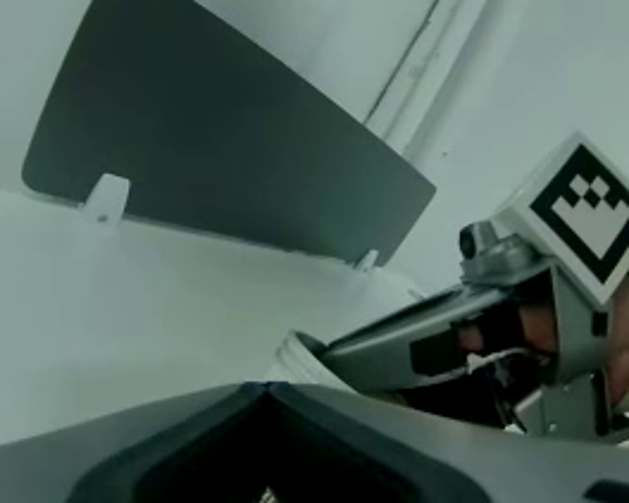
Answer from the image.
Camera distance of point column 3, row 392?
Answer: It's roughly 15.6 cm from the lens.
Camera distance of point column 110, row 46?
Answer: It's roughly 25.5 cm from the lens.
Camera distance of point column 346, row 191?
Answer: It's roughly 59.4 cm from the lens.
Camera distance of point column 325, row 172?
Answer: It's roughly 53.7 cm from the lens.
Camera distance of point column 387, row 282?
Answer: It's roughly 80.6 cm from the lens.
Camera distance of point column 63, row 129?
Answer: It's roughly 27.0 cm from the lens.
